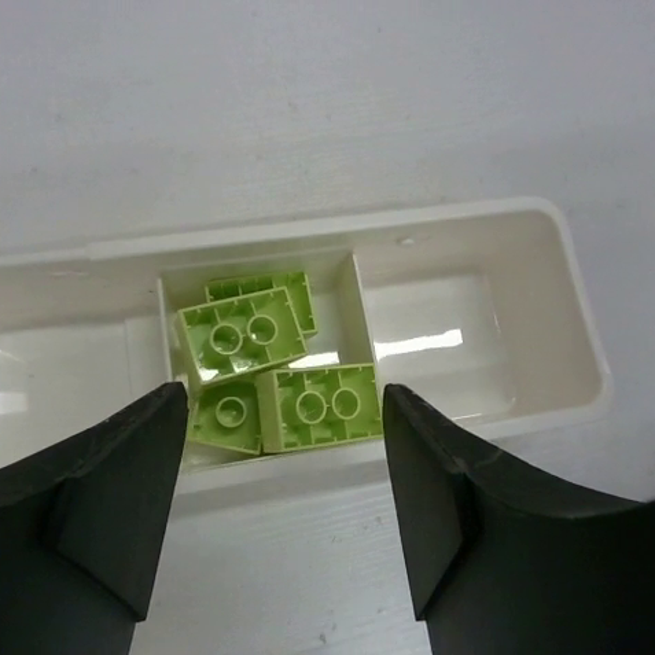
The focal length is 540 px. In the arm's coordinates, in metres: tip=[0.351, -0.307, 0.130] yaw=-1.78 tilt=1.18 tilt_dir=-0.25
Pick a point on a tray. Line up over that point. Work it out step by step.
Tray: pixel (462, 213)
Where the gripper would land: (279, 425)
Error right in the picture ~ 0.074 m
Error up in the picture ~ 0.087 m
Picture right, in the arm's axes = (cos(yaw), sin(yaw)) = (cos(-1.78), sin(-1.78)) = (-0.208, -0.978)
Picture up, in the arm's axes = (-sin(yaw), cos(yaw)) = (0.978, -0.208)
Move = error right * picture right + error up * picture up = 0.074 * (-0.208, -0.978) + 0.087 * (0.978, -0.208) = (0.070, -0.090) m
Goal = tip + move = (0.351, -0.307) + (0.070, -0.090) = (0.421, -0.397) m
Length of the move = sqrt(0.070**2 + (-0.090)**2) = 0.114 m
Lined up to begin with (within 0.02 m)? 0.114 >= 0.02, so no
